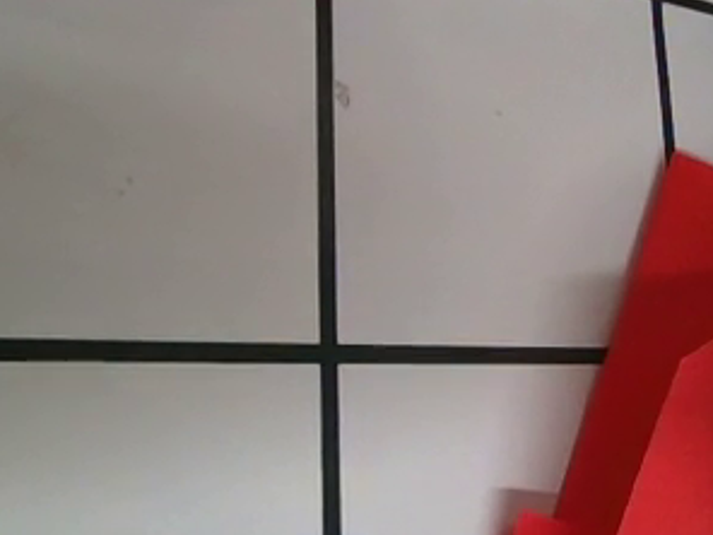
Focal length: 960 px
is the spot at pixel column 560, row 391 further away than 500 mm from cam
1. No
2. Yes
1. No
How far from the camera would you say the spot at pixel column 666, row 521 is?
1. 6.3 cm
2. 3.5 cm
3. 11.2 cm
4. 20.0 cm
4. 20.0 cm
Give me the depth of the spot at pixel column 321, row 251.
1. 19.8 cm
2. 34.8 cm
1. 19.8 cm
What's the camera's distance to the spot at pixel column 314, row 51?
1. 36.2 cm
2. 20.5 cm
2. 20.5 cm
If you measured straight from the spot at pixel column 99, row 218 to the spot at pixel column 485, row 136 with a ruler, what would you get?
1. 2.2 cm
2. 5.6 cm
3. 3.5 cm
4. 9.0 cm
4. 9.0 cm
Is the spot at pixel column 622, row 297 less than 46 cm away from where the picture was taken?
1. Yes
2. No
1. Yes
